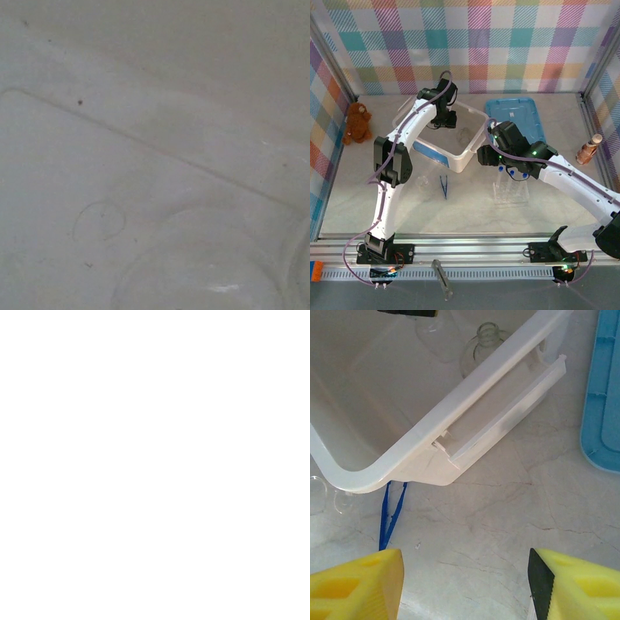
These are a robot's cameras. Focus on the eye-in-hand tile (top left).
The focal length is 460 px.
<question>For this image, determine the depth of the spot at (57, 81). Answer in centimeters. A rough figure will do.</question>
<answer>19 centimeters</answer>
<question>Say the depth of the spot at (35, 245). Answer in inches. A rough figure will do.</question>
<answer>8 inches</answer>
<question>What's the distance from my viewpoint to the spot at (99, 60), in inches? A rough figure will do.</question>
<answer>7 inches</answer>
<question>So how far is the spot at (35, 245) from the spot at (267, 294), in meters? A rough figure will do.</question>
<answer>0.10 meters</answer>
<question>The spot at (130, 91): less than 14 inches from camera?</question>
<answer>yes</answer>
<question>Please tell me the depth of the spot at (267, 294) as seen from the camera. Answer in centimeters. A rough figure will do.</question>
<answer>19 centimeters</answer>
